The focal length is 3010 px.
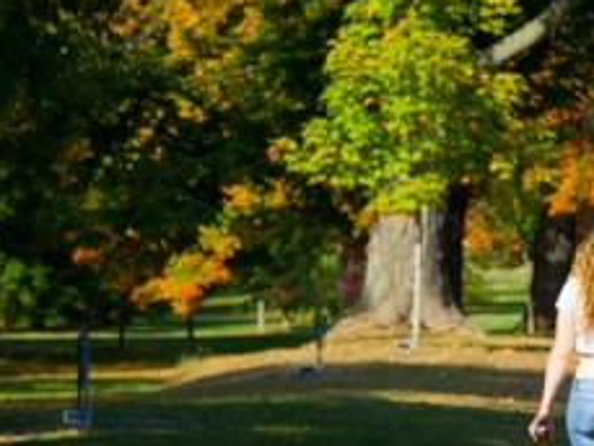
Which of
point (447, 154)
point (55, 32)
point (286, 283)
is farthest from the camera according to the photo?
point (286, 283)

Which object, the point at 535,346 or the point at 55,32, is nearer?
the point at 55,32

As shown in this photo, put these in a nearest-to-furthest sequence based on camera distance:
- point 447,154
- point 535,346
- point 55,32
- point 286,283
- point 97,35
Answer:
point 55,32
point 97,35
point 447,154
point 535,346
point 286,283

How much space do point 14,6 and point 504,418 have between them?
9.81m

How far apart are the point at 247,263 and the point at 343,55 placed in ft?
54.5

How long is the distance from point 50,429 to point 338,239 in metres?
23.7

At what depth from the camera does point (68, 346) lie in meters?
60.5

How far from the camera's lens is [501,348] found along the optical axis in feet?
130

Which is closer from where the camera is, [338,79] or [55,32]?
[55,32]

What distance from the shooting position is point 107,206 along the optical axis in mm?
26999

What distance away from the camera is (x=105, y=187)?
24362mm

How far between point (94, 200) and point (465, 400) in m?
4.50

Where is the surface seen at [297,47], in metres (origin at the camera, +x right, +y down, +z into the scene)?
(0.00, -2.40, 41.24)

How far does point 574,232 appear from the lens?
5364 cm

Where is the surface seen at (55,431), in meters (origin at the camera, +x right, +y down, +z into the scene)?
(-1.98, 1.72, 24.95)

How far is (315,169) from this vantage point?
35.7 meters

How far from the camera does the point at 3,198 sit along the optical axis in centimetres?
4335

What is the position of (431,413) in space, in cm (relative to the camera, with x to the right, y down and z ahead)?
(116, 163, 2587)

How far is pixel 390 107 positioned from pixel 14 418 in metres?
7.99

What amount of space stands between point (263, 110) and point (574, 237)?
49.2ft

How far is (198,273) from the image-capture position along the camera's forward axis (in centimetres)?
4854

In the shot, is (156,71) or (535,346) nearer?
(156,71)

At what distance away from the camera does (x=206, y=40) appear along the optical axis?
1764 inches
